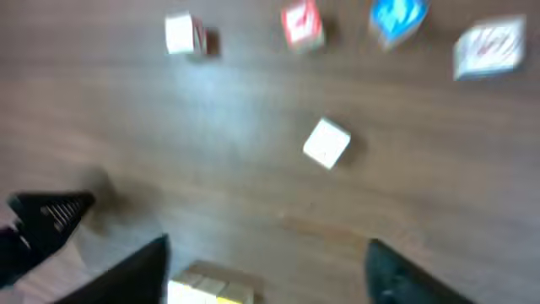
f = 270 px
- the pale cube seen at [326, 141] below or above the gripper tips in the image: above
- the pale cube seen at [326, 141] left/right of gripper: right
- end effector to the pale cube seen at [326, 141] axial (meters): 0.142
